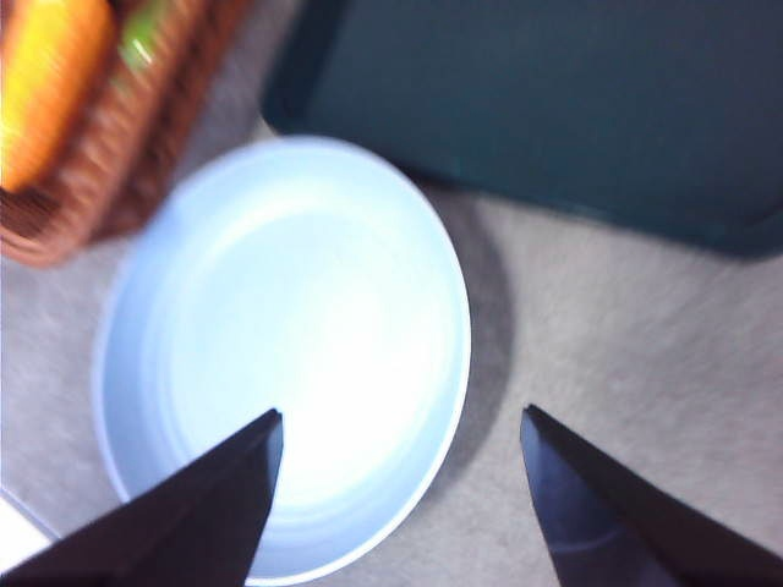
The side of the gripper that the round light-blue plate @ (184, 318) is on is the left.
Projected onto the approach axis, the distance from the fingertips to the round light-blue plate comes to seven inches.
